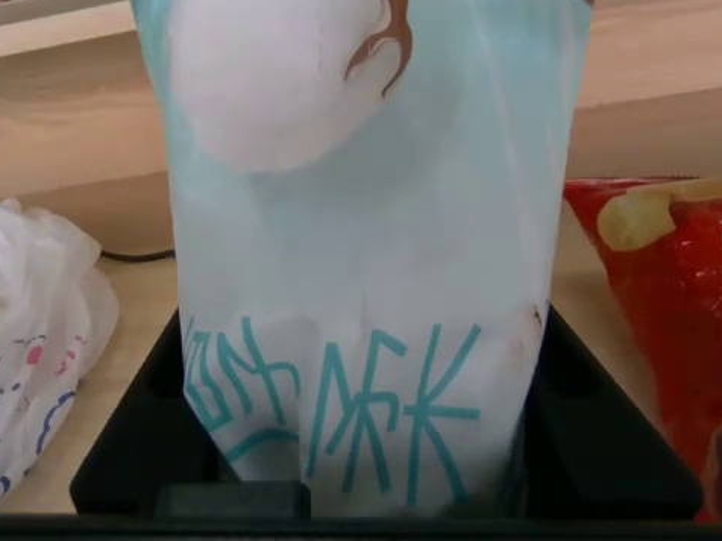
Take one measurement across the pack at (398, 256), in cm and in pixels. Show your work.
Actual size ~ 5.6 cm
Edges: (178, 256), (554, 256)
Apparent size = 554 - 178 = 376 px
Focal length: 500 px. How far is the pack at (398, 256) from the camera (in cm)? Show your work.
Depth = focal length * actual size / apparent size = 500 * 5.6 / 376 = 7.4 cm
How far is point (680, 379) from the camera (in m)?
0.208
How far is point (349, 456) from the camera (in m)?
0.073
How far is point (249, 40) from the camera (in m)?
0.064
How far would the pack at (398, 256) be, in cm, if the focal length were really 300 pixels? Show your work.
Depth = focal length * actual size / apparent size = 300 * 5.6 / 376 = 4.5 cm
